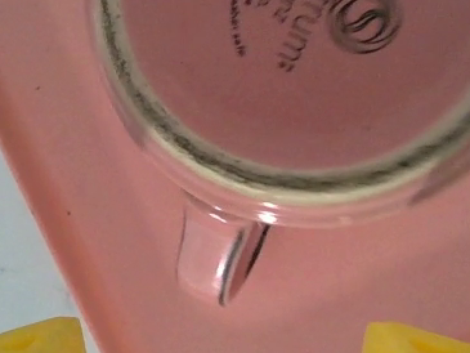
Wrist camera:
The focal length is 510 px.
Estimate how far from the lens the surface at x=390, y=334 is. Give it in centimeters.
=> Around 8.5 cm.
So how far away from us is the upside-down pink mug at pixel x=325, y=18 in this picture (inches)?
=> The camera is 3.4 in from the upside-down pink mug at pixel x=325, y=18.
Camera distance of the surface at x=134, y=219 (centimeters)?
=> Around 21.3 cm.
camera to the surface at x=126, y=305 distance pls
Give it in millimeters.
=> Depth: 215 mm.
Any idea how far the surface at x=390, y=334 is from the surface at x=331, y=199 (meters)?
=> Just about 0.024 m.
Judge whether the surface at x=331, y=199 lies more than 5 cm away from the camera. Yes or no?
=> yes
